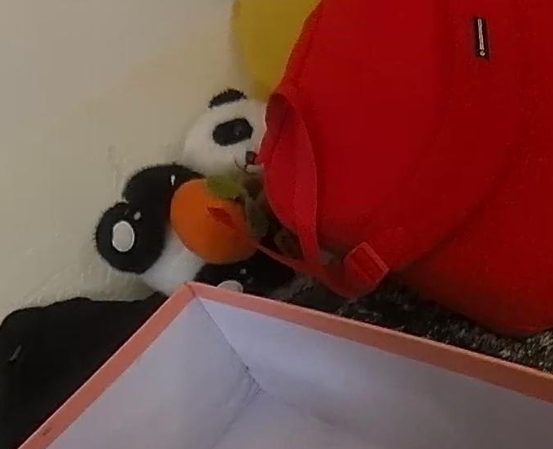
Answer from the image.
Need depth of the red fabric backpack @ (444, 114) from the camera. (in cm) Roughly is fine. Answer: 38
